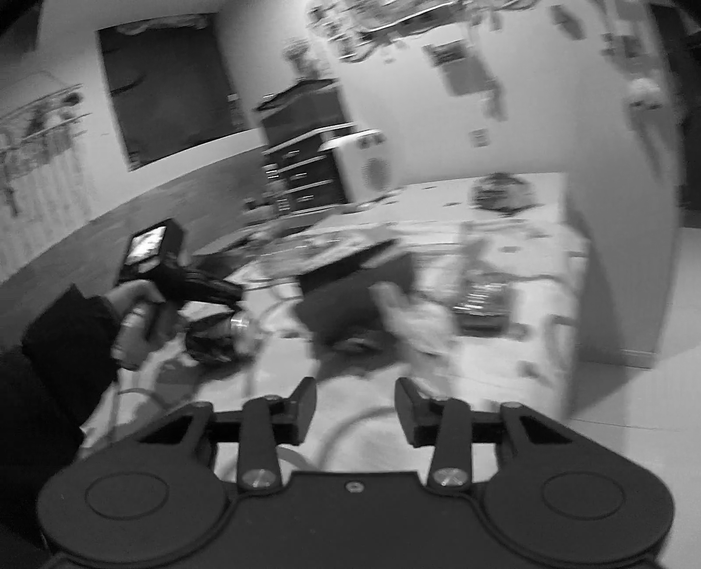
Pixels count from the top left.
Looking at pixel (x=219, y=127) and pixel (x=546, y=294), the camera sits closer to pixel (x=546, y=294).
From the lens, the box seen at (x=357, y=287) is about 31.1 cm away.
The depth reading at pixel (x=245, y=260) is 109.4 cm.
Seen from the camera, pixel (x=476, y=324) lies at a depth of 29.9 cm.
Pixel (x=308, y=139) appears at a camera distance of 104.7 cm.
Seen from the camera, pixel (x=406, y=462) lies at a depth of 20.7 cm.
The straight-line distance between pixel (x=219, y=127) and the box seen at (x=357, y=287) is 148.8 cm.
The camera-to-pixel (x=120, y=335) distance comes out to 29.8 cm.
